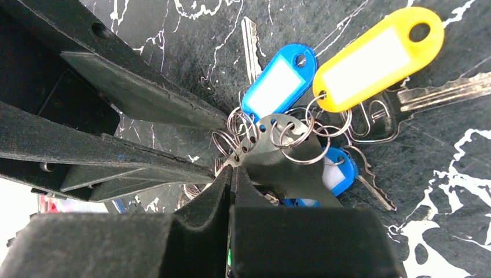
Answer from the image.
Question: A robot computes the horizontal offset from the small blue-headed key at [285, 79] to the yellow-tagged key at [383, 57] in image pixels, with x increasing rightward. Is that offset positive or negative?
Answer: Positive

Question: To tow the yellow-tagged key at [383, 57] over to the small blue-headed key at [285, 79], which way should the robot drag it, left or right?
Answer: Left

